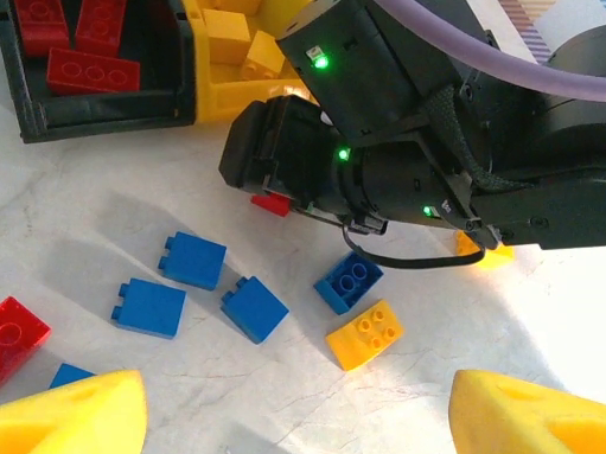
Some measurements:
Query: In the actual world, the black bin at x=101, y=121 is how far from the spot at pixel x=155, y=364 (metres)?
Result: 0.172 meters
Query: What's the camera depth reading for the yellow lego at x=364, y=333 (metres)?
Result: 0.359 meters
Query: Depth reading at the black bin at x=101, y=121 (metres)?
Result: 0.322 meters
Query: closer to camera: the spot at pixel x=74, y=409 or the spot at pixel x=177, y=178?
Result: the spot at pixel x=74, y=409
Query: depth from camera for the spot at pixel x=306, y=102
Answer in metres.
Result: 0.285 meters
Query: Work out how far the yellow lego at x=364, y=333 is from the spot at pixel x=306, y=102. Answer in metres.
Result: 0.180 meters
Query: The spot at pixel x=284, y=113 is how far from the spot at pixel x=74, y=409 (metres)?
Result: 0.228 meters
